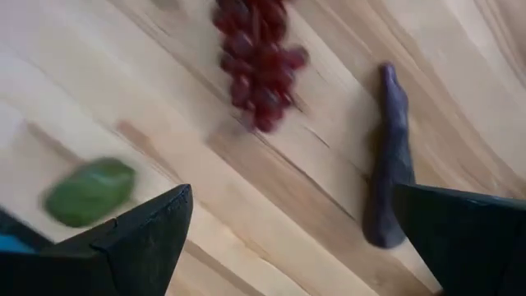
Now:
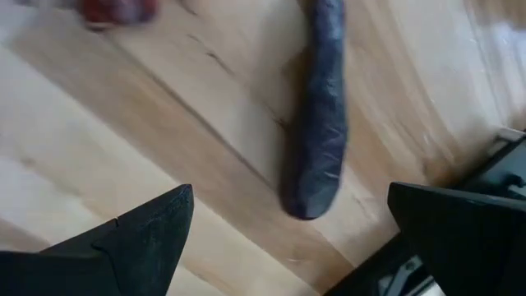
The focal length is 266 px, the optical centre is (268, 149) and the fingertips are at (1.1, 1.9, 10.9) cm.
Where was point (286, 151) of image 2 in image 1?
[368, 196]
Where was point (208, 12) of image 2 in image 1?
[312, 111]
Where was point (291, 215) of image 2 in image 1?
[373, 245]
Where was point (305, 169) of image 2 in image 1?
[384, 212]
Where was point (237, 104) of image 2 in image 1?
[332, 166]
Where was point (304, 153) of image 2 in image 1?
[383, 200]
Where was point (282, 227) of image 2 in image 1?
[366, 254]
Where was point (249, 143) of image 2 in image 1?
[342, 193]
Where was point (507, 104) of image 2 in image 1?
out of view
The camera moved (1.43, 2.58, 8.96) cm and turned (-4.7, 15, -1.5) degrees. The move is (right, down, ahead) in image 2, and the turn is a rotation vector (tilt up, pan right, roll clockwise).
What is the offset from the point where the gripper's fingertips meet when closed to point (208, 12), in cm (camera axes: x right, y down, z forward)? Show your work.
In image 1: (312, 111)
Lens distortion: small
With the camera's turn undone = (312, 111) rotated by (4.7, -15, 1.5) degrees = (243, 89)
Disparity in y = 89 − 12 = 77 px
Pixels from centre = 89 − 149 = -60 px
Depth = (focal length × move down − pixels from centre × move ahead) ÷ disparity = (266 × 2.58 − (-60) × 8.96) ÷ 77 = (686.28 − (-537.6)) ÷ 77 = 1223.88 ÷ 77 = 15.9 cm
Right of the camera = (x − centre x) × depth ÷ focal length = (208 − 268) × 15.9 ÷ 266 = -3.6 cm
Down from the camera = (y − centre y) × depth ÷ focal length = (12 − 149) × 15.9 ÷ 266 = -8.2 cm
Offset = (right, down, depth) − fingertips = (-3.6, -8.2, 15.9) − (1.1, 1.9, 10.9) = (-4.7, -10.1, 5.0) cm
Would closing now pinch that exact spot? no
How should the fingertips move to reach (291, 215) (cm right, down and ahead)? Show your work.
In image 1: (373, 245)
Lens distortion: small
With the camera's turn undone = (373, 245) rotated by (4.7, -15, 1.5) degrees = (295, 217)
Disparity in x = 295 − 291 = 4 px, too small to triangulate
Depth ≈ 18.7 cm
Right of the camera = (x − centre x) × depth ÷ focal length = (291 − 268) × 18.7 ÷ 266 = 1.6 cm
Down from the camera = (y − centre y) × depth ÷ focal length = (215 − 149) × 18.7 ÷ 266 = 4.6 cm
Offset = (right, down, depth) − fingertips = (1.6, 4.6, 18.7) − (1.1, 1.9, 10.9) = (0.5, 2.7, 7.8) cm
Would closing now pinch that exact spot? no
